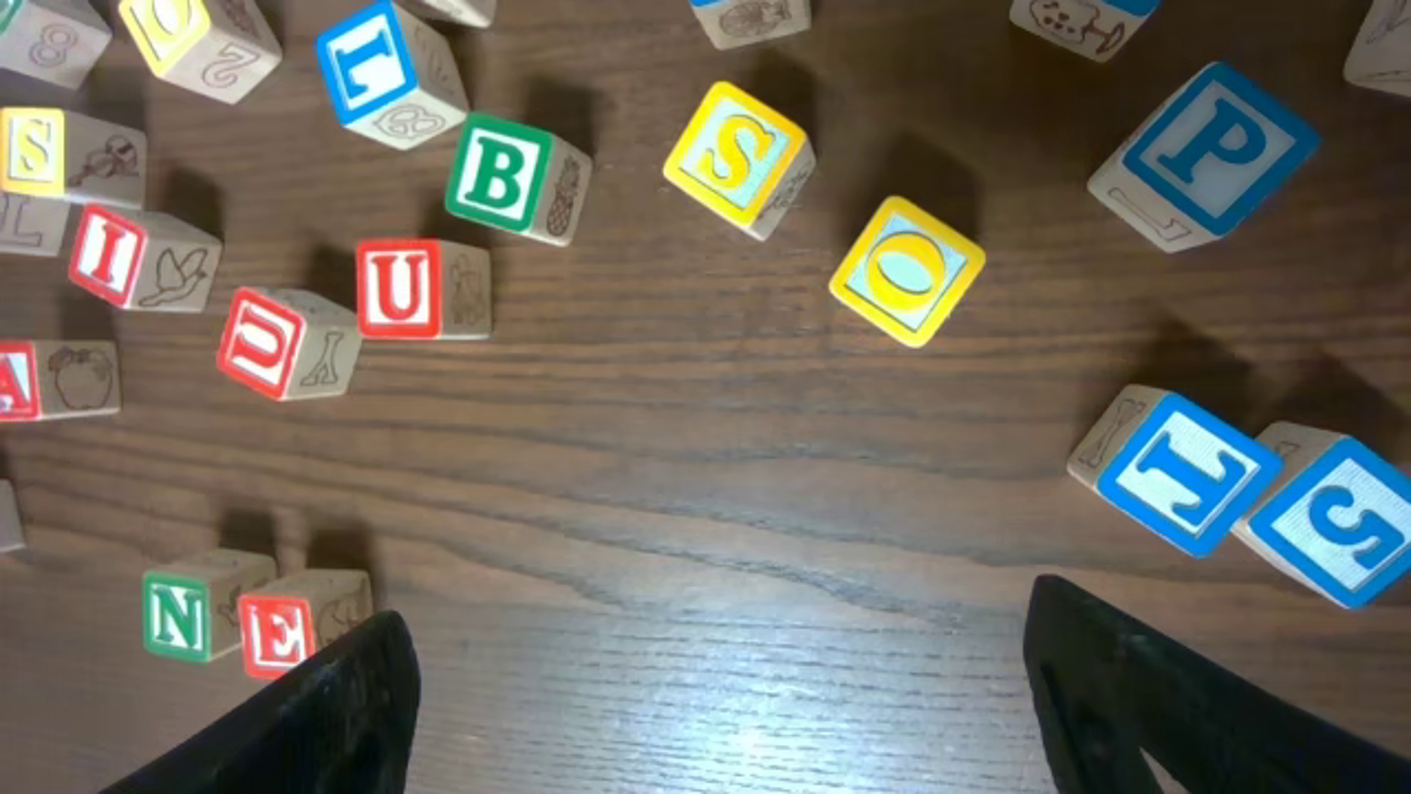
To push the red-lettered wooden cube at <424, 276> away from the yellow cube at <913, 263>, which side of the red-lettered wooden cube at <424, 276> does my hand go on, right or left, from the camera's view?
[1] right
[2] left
1
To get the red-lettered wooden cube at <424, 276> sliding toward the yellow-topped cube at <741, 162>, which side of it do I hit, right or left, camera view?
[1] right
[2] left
2
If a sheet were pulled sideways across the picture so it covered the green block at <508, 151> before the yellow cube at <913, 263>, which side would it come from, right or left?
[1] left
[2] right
1
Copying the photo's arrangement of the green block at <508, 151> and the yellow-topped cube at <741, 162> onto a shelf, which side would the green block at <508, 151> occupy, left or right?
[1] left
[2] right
1
